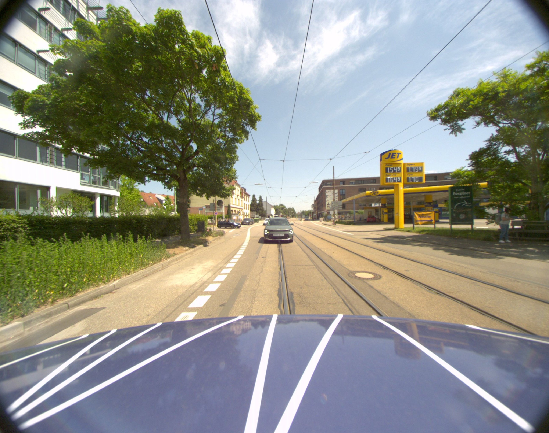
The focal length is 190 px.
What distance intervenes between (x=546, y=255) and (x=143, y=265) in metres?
14.8

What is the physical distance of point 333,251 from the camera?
29.6ft

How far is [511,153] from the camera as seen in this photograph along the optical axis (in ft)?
40.7

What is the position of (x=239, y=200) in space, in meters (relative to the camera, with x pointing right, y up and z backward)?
(-12.51, 6.49, -67.45)

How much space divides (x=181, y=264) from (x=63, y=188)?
1567 cm

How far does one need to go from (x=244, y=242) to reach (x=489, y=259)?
1163cm

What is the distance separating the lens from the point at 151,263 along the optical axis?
674 cm

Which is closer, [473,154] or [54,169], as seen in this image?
[473,154]

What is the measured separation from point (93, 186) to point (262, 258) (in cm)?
1963

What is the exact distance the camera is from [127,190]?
26.1 metres

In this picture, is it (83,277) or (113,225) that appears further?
(113,225)

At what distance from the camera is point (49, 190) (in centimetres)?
1429

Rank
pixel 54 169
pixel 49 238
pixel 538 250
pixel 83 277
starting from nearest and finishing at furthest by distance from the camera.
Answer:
1. pixel 83 277
2. pixel 49 238
3. pixel 538 250
4. pixel 54 169

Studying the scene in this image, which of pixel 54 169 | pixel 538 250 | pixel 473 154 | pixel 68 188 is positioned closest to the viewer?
pixel 538 250

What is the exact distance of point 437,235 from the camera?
1374 centimetres

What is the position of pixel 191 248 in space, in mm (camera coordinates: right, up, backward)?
(-4398, -1562, -10112)

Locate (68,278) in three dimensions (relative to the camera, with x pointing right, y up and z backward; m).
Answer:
(-4.44, -1.27, -4.13)

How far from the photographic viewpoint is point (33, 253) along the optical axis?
4.19 meters

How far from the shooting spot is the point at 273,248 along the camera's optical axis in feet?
34.3

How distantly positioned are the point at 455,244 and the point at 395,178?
34.0 ft

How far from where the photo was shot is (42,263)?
3.67m

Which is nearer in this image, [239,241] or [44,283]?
[44,283]

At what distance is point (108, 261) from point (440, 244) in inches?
572
